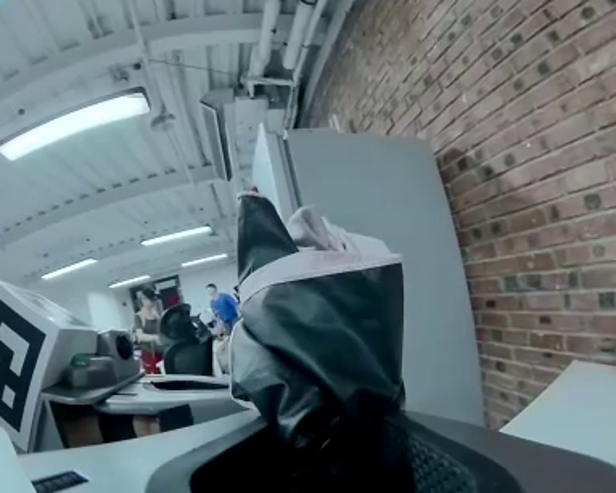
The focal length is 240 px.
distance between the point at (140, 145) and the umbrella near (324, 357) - 3.076 m
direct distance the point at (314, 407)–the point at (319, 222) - 0.078 m
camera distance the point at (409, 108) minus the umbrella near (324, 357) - 0.822 m
